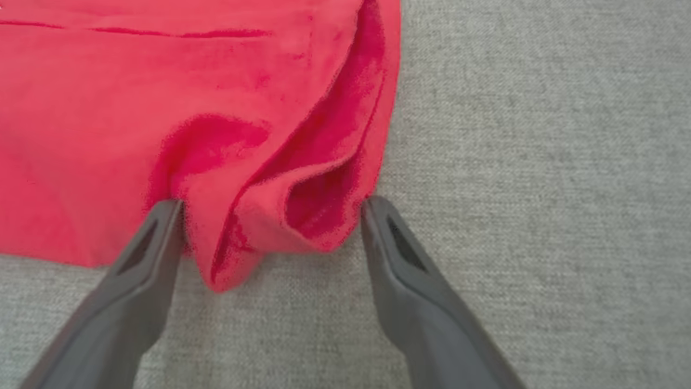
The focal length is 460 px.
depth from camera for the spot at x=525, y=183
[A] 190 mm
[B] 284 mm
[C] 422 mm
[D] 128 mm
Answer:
D
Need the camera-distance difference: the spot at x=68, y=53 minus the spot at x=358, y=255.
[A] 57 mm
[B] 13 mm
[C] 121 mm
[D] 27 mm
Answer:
D
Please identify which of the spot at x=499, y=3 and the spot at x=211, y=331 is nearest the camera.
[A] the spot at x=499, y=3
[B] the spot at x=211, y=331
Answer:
B
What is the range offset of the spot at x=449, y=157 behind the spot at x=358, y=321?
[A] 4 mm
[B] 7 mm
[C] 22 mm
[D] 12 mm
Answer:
C
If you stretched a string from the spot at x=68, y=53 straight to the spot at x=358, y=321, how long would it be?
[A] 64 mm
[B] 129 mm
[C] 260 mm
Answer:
B
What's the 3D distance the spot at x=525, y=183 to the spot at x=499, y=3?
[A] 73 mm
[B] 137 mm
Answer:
A
